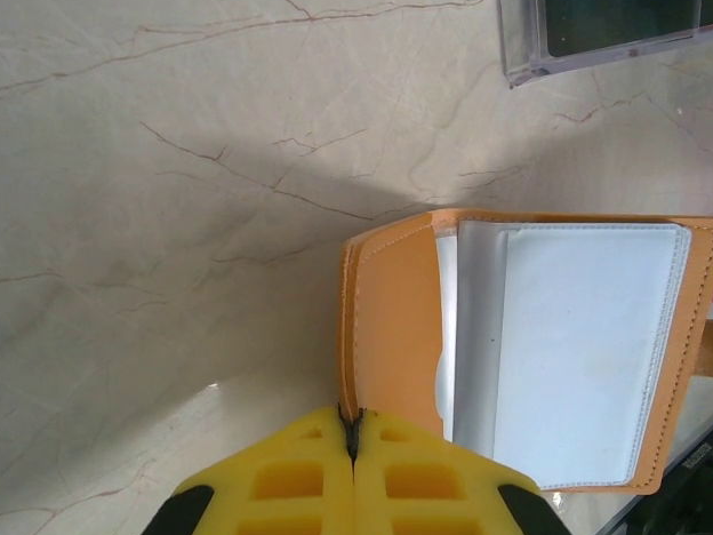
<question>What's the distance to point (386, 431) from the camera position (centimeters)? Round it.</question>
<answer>8 centimeters</answer>
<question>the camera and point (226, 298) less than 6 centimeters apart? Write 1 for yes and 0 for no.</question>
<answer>0</answer>
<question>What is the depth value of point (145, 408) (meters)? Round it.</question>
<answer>0.10 meters</answer>
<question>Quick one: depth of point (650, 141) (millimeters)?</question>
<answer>211 millimeters</answer>
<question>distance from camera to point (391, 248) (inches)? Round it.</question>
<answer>4 inches</answer>
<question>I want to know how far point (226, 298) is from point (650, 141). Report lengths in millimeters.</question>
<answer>211 millimeters</answer>
